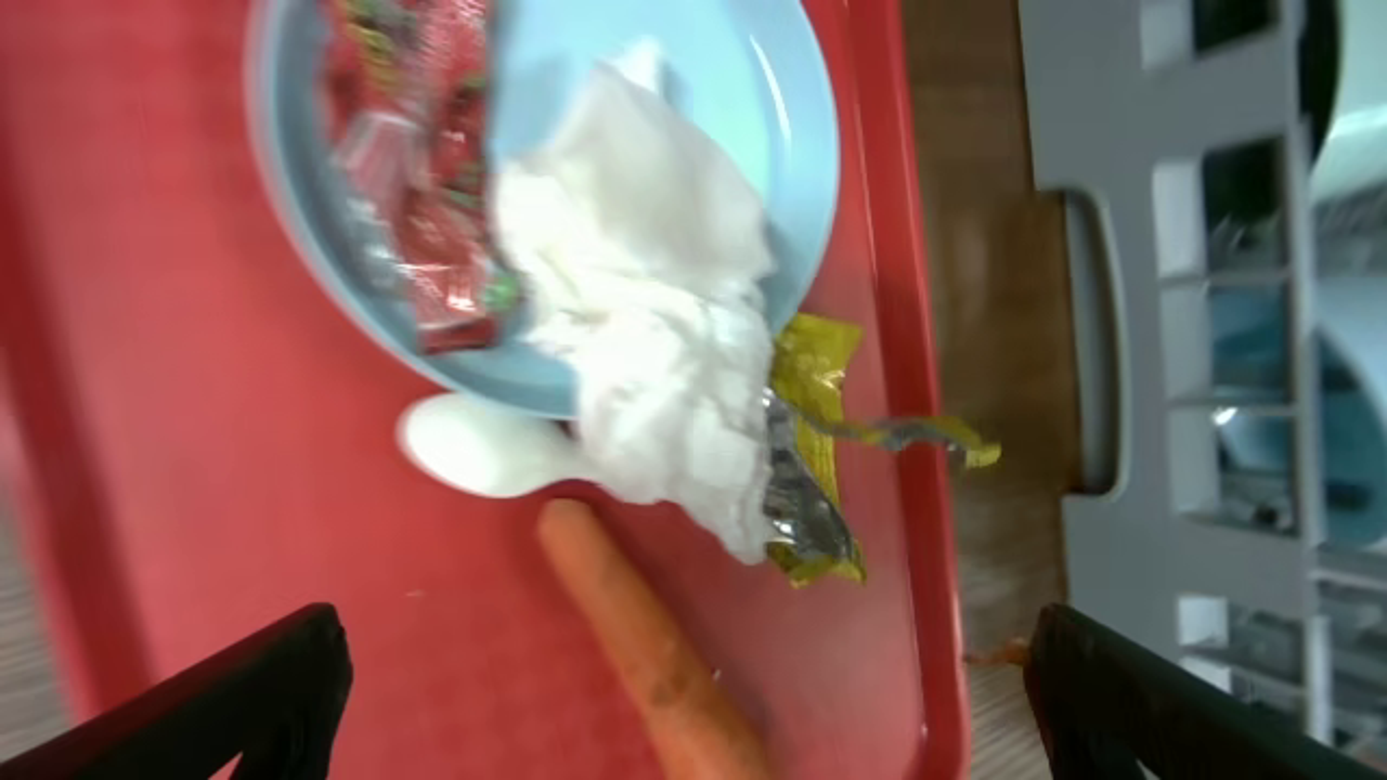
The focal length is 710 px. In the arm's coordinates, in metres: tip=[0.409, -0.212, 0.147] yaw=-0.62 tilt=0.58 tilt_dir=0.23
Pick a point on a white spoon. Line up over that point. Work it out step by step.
White spoon: at (499, 453)
Spot straight below the gripper: (511, 480)
Error right in the image: about -0.004 m
Error up in the image: about 0.008 m
Image right, in the arm's axes = (cos(yaw), sin(yaw)) = (cos(-0.62), sin(-0.62)) = (0.814, -0.581)
Image up, in the arm's axes = (-sin(yaw), cos(yaw)) = (0.581, 0.814)
Move = error right * image right + error up * image up = -0.004 * (0.814, -0.581) + 0.008 * (0.581, 0.814) = (0.001, 0.009) m
Goal = tip + move = (0.409, -0.212) + (0.001, 0.009) = (0.410, -0.203) m
Length of the move = sqrt(0.001^2 + 0.009^2) = 0.009 m
Lined up to begin with (within 0.02 m)? 0.009 < 0.02, so yes
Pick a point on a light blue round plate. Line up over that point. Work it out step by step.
Light blue round plate: at (748, 74)
Spot straight below the gripper: (511, 480)
Error right in the image: about 0.085 m
Error up in the image: about 0.146 m
Image right, in the arm's axes = (cos(yaw), sin(yaw)) = (cos(-0.62), sin(-0.62)) = (0.814, -0.581)
Image up, in the arm's axes = (-sin(yaw), cos(yaw)) = (0.581, 0.814)
Move = error right * image right + error up * image up = 0.085 * (0.814, -0.581) + 0.146 * (0.581, 0.814) = (0.154, 0.069) m
Goal = tip + move = (0.409, -0.212) + (0.154, 0.069) = (0.563, -0.143) m
Length of the move = sqrt(0.154^2 + 0.069^2) = 0.169 m
Lined up to begin with (within 0.02 m)? 0.169 >= 0.02, so no
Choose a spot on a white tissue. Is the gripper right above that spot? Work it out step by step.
White tissue: at (629, 204)
Spot straight below the gripper: (511, 480)
Error right in the image: about 0.026 m
Error up in the image: about 0.082 m
Image right, in the arm's axes = (cos(yaw), sin(yaw)) = (cos(-0.62), sin(-0.62)) = (0.814, -0.581)
Image up, in the arm's axes = (-sin(yaw), cos(yaw)) = (0.581, 0.814)
Move = error right * image right + error up * image up = 0.026 * (0.814, -0.581) + 0.082 * (0.581, 0.814) = (0.069, 0.052) m
Goal = tip + move = (0.409, -0.212) + (0.069, 0.052) = (0.478, -0.160) m
Length of the move = sqrt(0.069^2 + 0.052^2) = 0.086 m
Lined up (within 0.02 m)? 0.086 >= 0.02, so no
